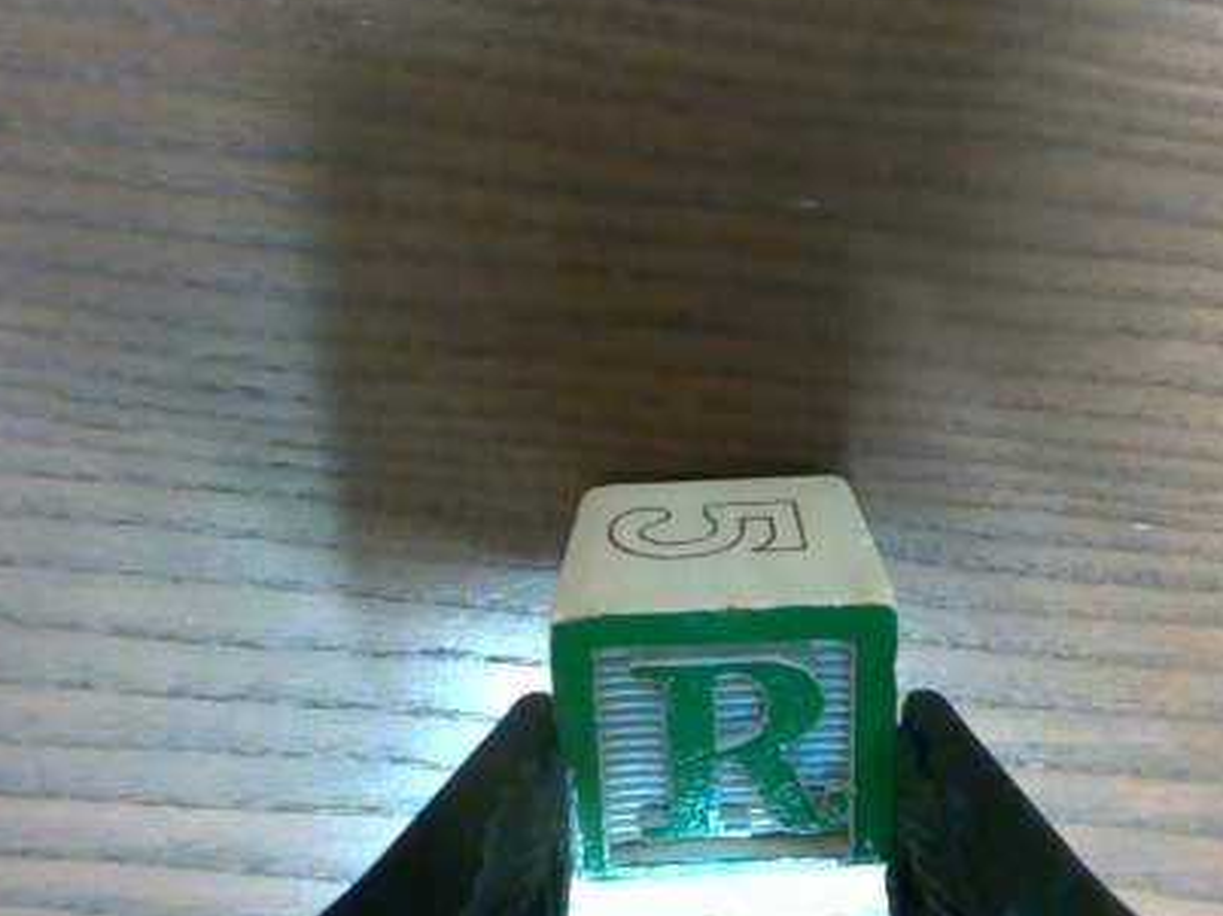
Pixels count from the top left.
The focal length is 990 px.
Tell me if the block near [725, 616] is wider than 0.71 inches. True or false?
true
